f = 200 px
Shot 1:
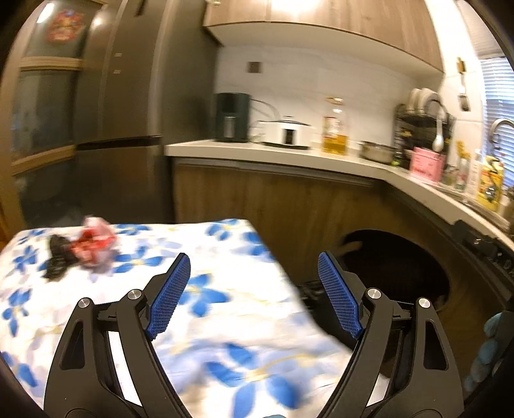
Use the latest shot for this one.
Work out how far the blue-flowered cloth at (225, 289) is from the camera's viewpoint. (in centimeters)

approximately 28.3 cm

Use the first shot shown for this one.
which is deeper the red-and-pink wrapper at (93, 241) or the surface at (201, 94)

the surface at (201, 94)

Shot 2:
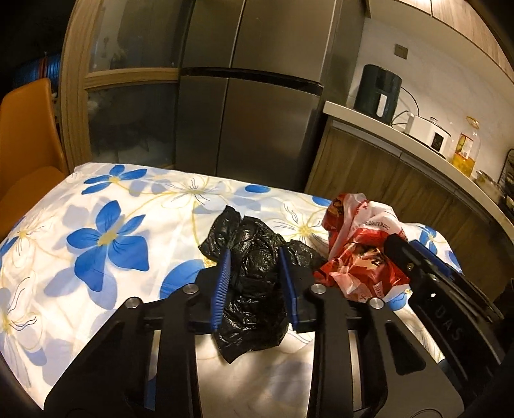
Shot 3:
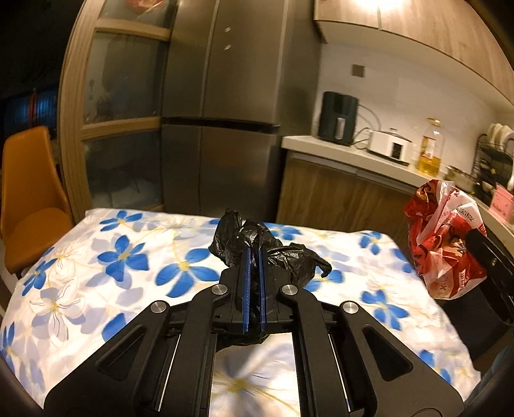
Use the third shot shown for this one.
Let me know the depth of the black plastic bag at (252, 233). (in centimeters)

approximately 12.9 cm

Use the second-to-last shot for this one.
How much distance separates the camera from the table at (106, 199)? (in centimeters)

approximately 19.1 cm

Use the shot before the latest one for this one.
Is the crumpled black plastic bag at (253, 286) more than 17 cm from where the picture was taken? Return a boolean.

false

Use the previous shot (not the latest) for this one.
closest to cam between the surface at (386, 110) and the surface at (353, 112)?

the surface at (353, 112)

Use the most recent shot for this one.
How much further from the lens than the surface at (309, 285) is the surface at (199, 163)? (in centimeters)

approximately 65.7 cm

